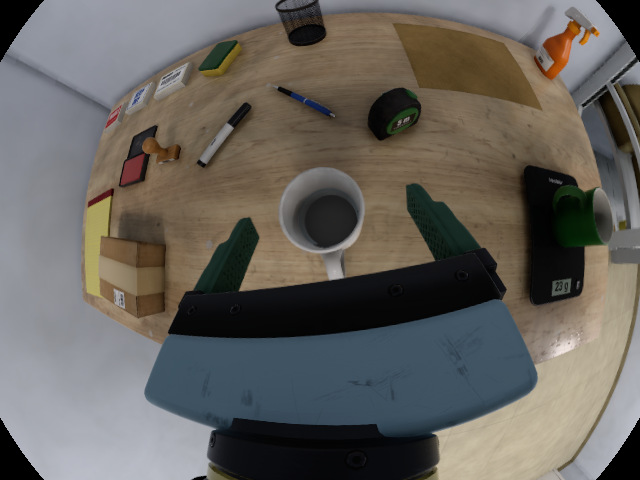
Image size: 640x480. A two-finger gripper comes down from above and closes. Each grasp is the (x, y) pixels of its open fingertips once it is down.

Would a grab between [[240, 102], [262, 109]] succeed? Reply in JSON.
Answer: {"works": false, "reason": "slips"}

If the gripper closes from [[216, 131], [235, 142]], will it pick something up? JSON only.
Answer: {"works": true}

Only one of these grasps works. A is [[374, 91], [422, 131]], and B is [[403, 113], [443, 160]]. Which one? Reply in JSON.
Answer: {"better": "A", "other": "finger_hits_object"}

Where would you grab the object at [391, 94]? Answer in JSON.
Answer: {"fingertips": [[368, 104], [421, 122]]}

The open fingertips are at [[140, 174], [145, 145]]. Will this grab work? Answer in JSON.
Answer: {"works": false, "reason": "misses"}

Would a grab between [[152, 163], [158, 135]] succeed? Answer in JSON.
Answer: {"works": true}

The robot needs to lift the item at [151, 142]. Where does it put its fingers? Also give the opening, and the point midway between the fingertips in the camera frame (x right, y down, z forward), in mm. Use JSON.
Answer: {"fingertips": [[153, 160], [158, 138]], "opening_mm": 49, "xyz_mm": [-312, -172, 312]}

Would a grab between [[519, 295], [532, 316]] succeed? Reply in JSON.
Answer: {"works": false, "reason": "slips"}

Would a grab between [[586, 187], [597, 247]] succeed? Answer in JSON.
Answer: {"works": true}

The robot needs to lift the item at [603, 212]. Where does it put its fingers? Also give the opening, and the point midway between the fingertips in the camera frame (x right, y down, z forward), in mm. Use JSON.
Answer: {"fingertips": [[583, 187], [595, 248]], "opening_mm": 90, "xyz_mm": [388, -32, 137]}

